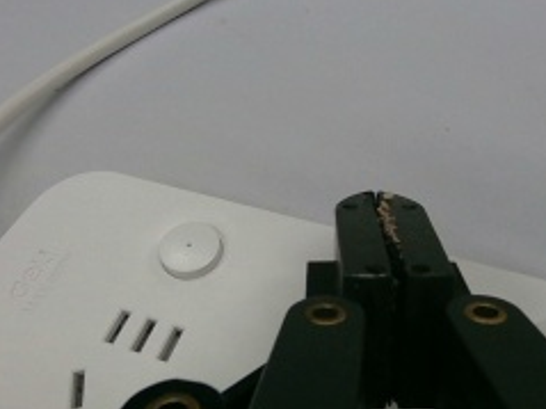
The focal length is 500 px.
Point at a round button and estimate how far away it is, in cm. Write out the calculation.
Pixel: (190, 250)
Opposite edges: (158, 250), (222, 250)
Size in the image = 222 - 158 = 64 px
True size ≈ 1.5 cm
Depth = focal length * true size / size in the image = 500 * 1.5 / 64 = 11.7 cm
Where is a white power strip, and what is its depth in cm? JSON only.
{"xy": [78, 318], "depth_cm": 10.7}
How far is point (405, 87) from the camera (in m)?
0.205
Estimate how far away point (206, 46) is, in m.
0.225
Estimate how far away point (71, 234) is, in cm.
12.1
